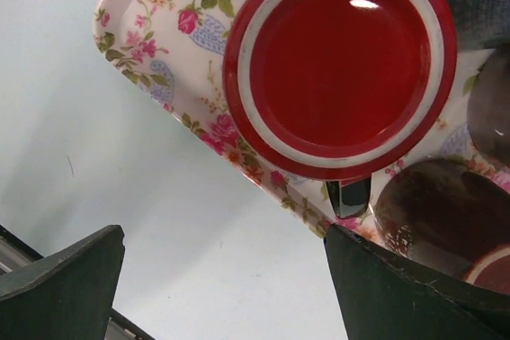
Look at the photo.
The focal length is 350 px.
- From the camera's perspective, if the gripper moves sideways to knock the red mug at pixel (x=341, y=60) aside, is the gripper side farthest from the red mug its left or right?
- Left
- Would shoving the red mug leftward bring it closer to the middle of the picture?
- Yes
